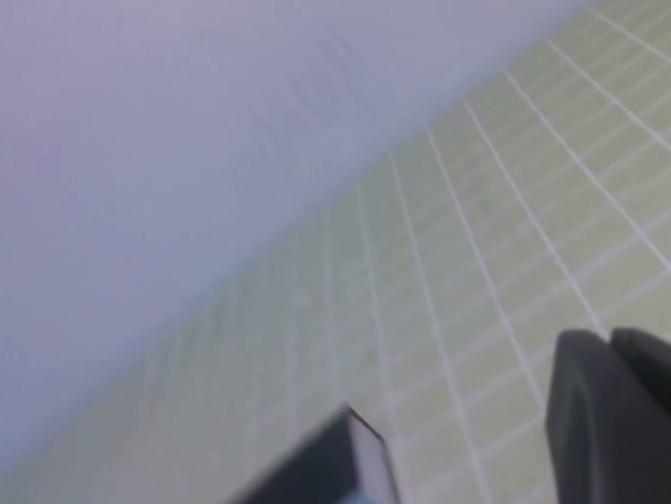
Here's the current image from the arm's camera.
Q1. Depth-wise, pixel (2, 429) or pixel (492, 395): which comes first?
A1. pixel (492, 395)

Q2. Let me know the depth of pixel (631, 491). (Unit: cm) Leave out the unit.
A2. 6.8

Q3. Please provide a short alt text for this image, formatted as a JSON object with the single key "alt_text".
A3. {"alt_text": "A blurry, tilted view of a pale surface with a grid of light lines, beside a plain bluish-grey area, with dark shapes at the lower edge."}

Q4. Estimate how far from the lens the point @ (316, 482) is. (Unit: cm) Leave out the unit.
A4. 39.5

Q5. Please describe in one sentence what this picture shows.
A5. The picture shows a blurred, tilted view of a pale greenish-beige surface marked with a grid of light lines, a plain bluish-grey area at the upper left, a dark object with a pale side at the bottom, and a dark shape at the lower right.

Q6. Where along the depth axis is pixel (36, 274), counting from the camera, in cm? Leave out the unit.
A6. 81.4

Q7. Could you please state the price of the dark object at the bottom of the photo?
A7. The price of that object cannot be determined from the photo.

